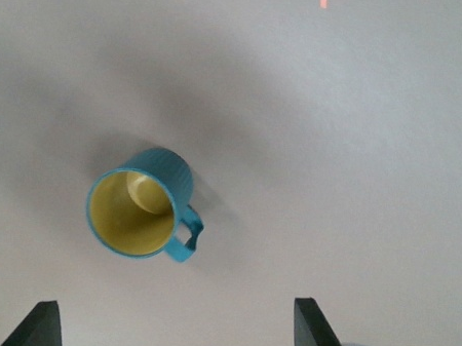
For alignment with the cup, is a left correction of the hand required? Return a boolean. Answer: true
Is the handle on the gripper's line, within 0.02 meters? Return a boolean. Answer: false
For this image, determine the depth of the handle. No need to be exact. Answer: 0.35 meters
